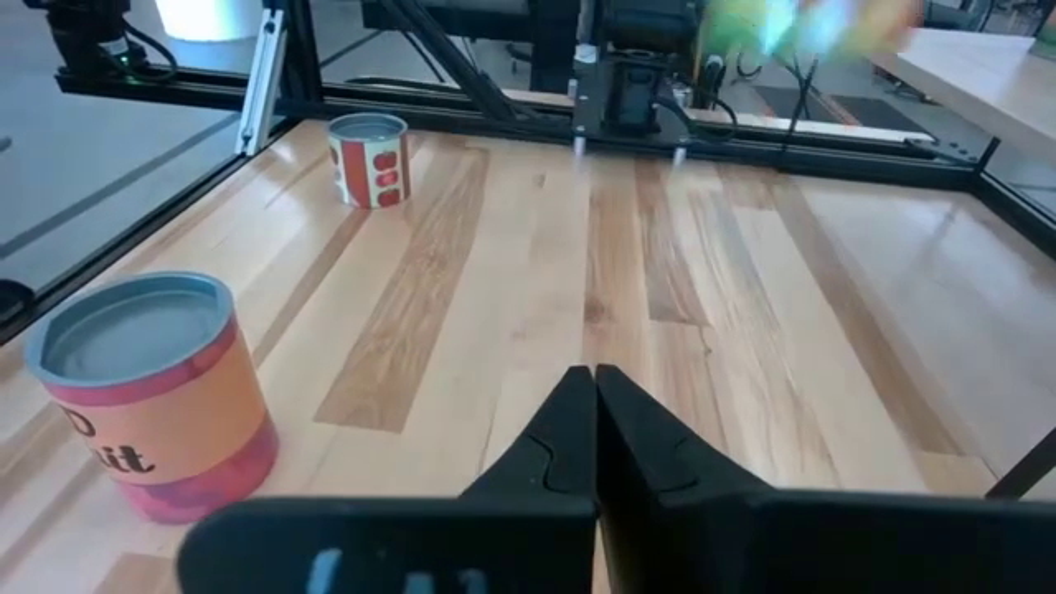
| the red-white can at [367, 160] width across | 57 mm |
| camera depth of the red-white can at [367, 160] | 420 mm |
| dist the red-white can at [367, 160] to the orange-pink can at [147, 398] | 280 mm |
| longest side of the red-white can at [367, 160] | 85 mm |
